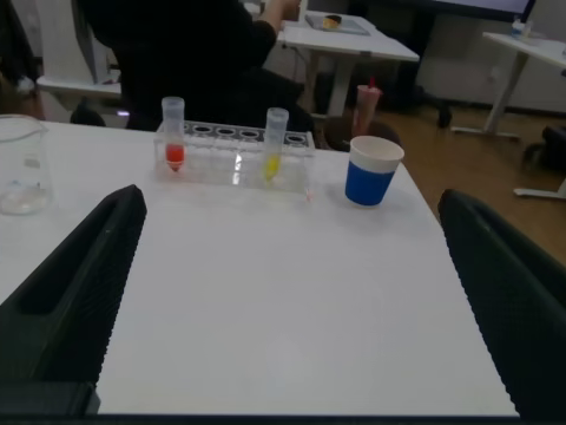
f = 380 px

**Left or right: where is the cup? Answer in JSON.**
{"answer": "right"}

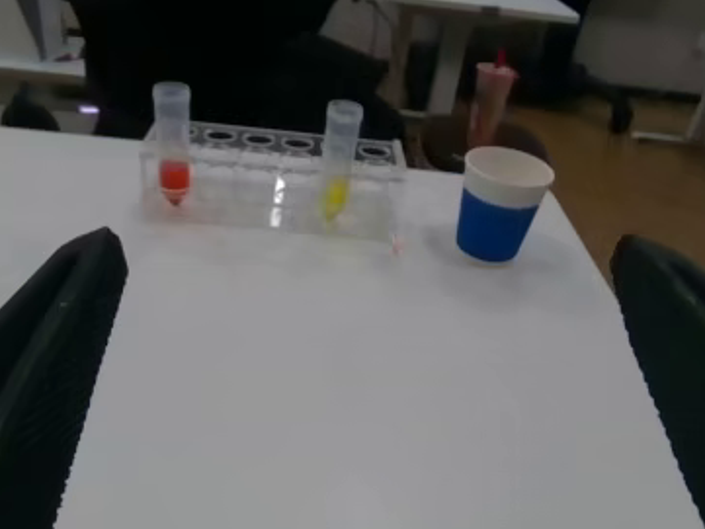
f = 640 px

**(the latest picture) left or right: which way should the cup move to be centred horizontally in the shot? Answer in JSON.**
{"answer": "left"}

